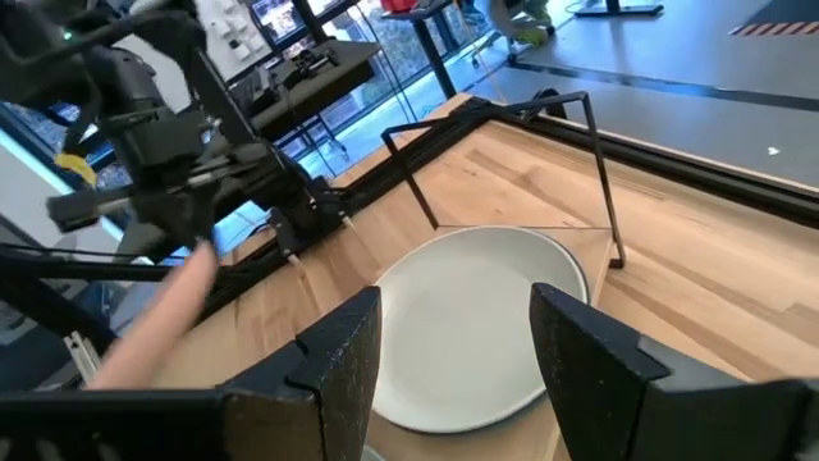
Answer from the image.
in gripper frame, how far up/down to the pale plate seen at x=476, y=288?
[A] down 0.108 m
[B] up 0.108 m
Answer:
[A]
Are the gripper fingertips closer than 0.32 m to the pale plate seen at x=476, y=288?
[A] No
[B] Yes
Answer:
[B]
